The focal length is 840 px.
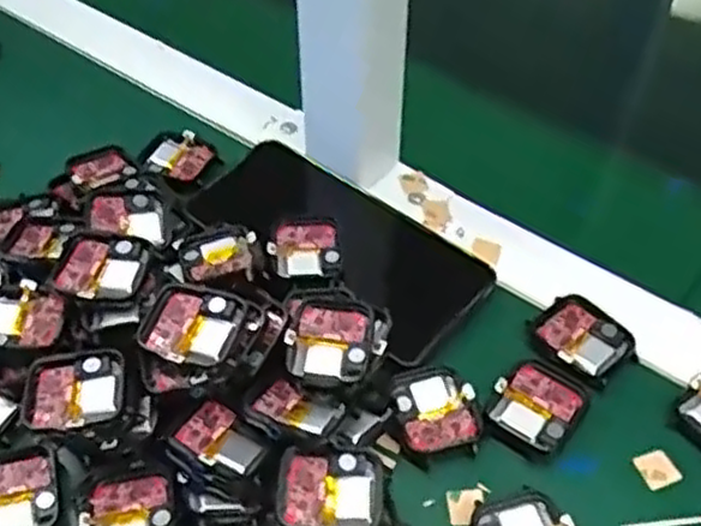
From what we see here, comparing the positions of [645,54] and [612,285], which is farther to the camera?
[645,54]

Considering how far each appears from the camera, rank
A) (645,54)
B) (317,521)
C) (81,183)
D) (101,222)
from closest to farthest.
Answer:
(317,521) < (101,222) < (81,183) < (645,54)

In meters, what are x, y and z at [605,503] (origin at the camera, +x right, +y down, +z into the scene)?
(0.108, 0.102, 0.361)

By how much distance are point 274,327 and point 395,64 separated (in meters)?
0.159

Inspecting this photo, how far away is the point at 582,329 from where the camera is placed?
1.353ft

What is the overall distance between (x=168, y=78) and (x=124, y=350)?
0.302 meters

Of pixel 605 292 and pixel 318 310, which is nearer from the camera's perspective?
pixel 318 310

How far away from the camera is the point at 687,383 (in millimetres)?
392

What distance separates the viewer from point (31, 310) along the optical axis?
388 millimetres

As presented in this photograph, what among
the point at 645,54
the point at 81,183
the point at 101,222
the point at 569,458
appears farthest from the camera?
the point at 645,54

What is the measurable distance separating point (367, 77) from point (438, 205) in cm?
8.5

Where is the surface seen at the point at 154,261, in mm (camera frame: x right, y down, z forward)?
(-92, -1, 387)

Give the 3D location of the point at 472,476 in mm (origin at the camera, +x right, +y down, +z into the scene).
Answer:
(53, 94, 371)

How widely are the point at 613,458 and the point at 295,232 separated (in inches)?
7.41

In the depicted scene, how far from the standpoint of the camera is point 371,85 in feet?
1.446

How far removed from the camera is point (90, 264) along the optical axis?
38.4cm

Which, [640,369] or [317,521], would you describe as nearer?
[317,521]

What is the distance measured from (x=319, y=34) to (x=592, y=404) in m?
0.223

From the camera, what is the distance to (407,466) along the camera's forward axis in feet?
1.229

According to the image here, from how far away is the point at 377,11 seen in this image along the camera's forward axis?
41.8cm

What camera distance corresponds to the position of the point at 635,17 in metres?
0.813

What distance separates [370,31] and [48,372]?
0.743 feet

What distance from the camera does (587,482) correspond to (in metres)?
0.367
